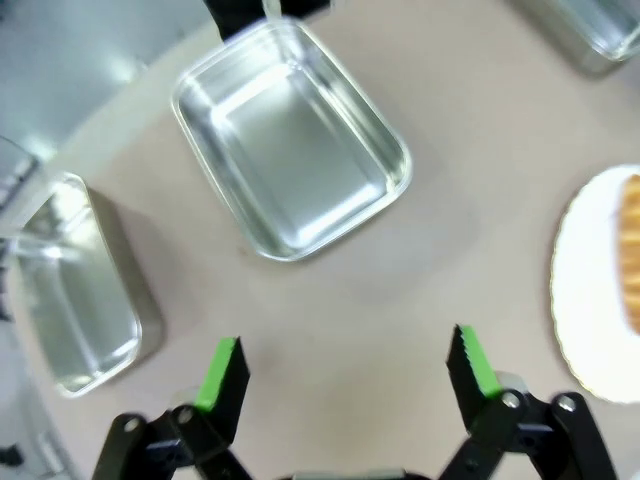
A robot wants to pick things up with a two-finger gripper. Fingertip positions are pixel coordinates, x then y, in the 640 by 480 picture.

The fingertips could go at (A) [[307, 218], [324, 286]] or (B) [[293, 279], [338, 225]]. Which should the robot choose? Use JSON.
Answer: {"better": "A", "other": "slips"}

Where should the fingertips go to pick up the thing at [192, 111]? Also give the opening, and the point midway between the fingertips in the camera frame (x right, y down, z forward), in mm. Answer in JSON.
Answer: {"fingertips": [[187, 163], [264, 135]], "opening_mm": 72, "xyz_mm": [-79, -80, 288]}

